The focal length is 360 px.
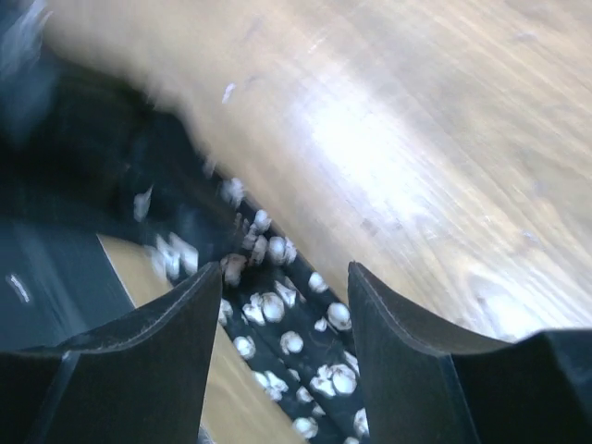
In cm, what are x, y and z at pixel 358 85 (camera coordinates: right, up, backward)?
(3.8, 8.8, -23.0)

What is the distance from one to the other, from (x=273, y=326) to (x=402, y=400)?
0.489 ft

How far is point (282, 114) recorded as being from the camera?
243 millimetres

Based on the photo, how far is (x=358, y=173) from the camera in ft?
0.729

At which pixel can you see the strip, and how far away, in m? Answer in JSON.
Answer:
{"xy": [287, 343], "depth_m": 0.211}

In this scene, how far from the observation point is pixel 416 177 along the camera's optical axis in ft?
0.694

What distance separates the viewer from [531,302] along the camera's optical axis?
0.185m

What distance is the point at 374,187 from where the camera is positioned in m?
0.218

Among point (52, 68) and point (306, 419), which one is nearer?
point (52, 68)

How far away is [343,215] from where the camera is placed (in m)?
0.221

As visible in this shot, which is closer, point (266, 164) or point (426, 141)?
point (426, 141)

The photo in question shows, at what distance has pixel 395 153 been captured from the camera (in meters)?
0.217

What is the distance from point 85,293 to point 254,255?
0.147 metres

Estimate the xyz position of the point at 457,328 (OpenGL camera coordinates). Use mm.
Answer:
(36, -24, -82)

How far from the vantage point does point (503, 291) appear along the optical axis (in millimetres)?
190

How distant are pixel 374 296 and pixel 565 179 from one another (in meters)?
0.152

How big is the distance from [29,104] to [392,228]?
176 mm

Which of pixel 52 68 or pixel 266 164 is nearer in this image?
pixel 52 68
